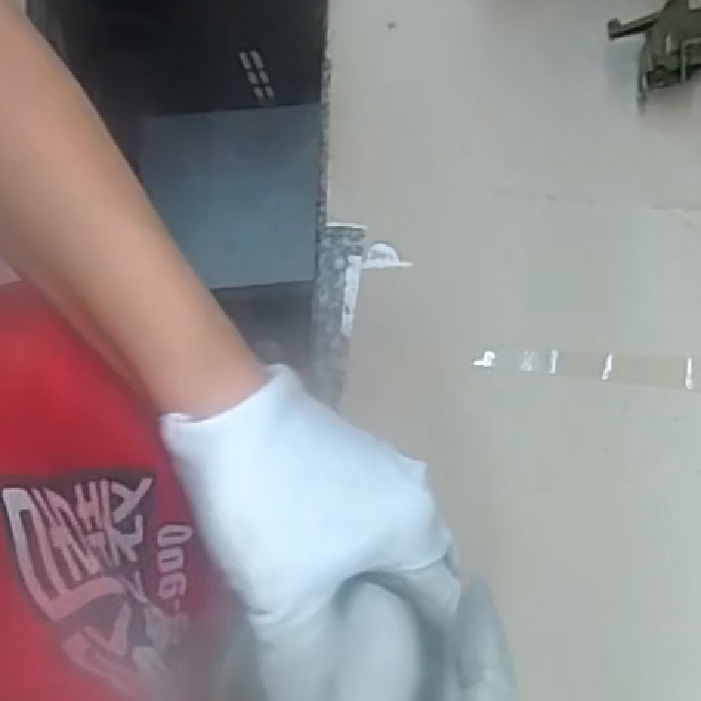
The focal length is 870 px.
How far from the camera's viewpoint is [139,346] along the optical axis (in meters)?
0.294

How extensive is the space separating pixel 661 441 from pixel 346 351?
20.3 centimetres

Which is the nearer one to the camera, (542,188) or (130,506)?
(130,506)

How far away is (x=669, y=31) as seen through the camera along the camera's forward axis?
540 millimetres

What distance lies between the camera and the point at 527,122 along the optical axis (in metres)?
0.569

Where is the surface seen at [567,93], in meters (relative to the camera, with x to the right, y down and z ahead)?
(0.143, -0.170, 0.565)

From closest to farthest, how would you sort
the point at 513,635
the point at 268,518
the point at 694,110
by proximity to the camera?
1. the point at 268,518
2. the point at 513,635
3. the point at 694,110

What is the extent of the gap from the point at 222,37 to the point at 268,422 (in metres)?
1.045

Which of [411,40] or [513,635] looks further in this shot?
[411,40]

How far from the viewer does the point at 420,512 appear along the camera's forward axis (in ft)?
0.997

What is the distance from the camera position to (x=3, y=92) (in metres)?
0.326

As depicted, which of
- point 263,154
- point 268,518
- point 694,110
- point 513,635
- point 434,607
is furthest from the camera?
point 263,154

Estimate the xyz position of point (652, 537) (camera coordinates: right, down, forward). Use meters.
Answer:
(0.180, 0.111, 0.496)

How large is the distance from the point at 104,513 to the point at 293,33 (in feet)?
3.364

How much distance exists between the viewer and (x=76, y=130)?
0.327 m

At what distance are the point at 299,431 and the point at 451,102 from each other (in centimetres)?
35.4

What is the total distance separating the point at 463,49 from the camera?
0.600 metres

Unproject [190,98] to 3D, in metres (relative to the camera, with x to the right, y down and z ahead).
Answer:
(-0.230, -0.373, 1.360)

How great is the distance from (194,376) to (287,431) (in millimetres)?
36

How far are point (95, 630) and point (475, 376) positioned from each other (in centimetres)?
33.8

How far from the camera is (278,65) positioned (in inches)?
50.43

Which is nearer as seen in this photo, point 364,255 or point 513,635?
point 513,635

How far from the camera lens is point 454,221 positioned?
0.562 meters
